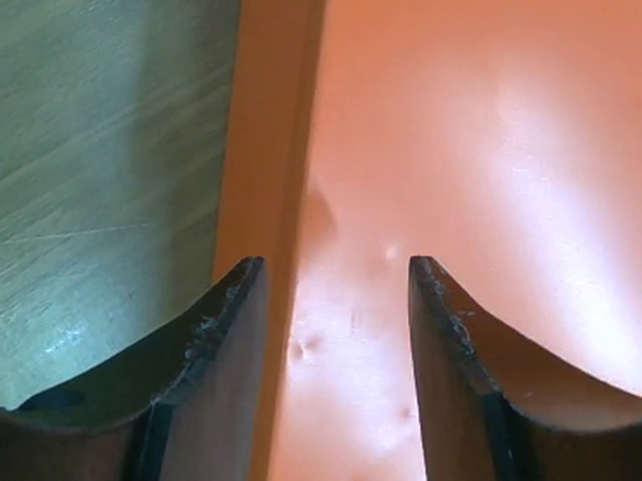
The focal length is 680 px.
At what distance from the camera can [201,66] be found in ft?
0.722

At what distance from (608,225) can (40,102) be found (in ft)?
0.577

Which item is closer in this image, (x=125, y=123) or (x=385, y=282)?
(x=385, y=282)

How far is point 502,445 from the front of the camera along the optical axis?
0.065 m

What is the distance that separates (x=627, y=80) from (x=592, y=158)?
2.6cm

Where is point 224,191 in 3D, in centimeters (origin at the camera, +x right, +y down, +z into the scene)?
(-3.3, -1.7, 23.0)

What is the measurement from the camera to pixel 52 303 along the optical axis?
0.691ft

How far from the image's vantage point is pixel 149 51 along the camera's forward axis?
21.0 centimetres

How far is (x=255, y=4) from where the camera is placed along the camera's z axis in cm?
20.9

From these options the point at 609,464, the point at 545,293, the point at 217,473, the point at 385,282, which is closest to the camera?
the point at 609,464

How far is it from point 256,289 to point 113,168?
0.322ft

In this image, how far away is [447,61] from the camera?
180 mm

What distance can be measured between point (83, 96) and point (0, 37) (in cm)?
2.7

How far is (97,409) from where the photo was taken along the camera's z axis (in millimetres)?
73

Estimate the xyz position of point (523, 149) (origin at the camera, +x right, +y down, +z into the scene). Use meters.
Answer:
(0.059, -0.027, 0.193)

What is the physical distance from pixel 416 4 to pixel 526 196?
65 mm

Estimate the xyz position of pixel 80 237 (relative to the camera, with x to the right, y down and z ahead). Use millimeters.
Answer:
(-74, -1, 211)

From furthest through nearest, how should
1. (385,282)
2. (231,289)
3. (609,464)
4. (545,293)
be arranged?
1. (545,293)
2. (385,282)
3. (231,289)
4. (609,464)

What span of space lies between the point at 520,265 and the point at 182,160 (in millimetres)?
112

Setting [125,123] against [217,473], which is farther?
[125,123]

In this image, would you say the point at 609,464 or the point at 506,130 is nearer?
the point at 609,464

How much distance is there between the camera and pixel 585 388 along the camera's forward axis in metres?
0.079

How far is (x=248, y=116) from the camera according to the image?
209mm
